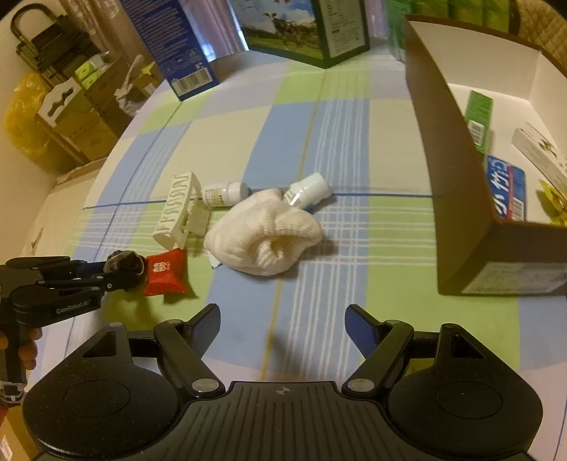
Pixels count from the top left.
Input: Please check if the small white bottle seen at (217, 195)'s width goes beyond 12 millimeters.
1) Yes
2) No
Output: 1
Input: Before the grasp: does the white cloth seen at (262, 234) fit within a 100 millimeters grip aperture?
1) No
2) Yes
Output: 2
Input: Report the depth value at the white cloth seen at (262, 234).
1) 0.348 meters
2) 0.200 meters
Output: 2
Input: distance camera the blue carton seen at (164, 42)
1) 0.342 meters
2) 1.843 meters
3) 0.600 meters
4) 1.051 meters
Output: 1
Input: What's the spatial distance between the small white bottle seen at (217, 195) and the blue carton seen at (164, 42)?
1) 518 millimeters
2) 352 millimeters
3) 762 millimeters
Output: 2
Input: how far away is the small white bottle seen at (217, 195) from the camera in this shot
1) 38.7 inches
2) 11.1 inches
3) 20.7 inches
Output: 2
